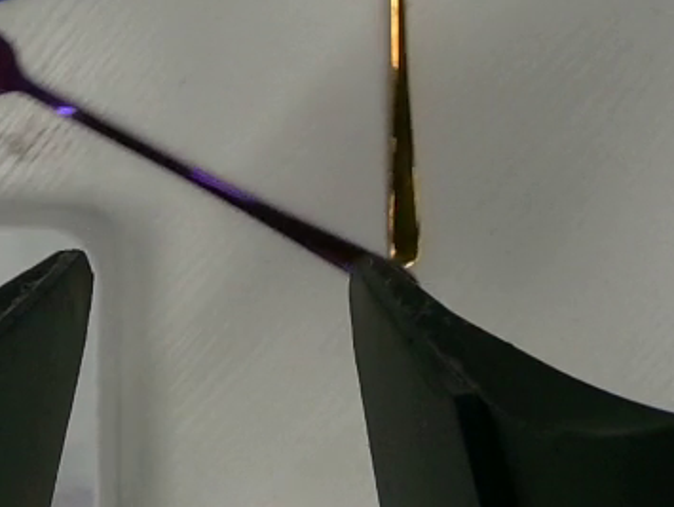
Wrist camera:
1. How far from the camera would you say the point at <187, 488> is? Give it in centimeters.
27.2 cm
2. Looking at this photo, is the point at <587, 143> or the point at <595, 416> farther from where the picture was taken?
the point at <587, 143>
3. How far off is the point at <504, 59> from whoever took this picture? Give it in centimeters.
25.2 cm
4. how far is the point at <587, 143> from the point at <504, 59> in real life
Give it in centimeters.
4.1 cm
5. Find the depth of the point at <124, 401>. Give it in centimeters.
26.1 cm
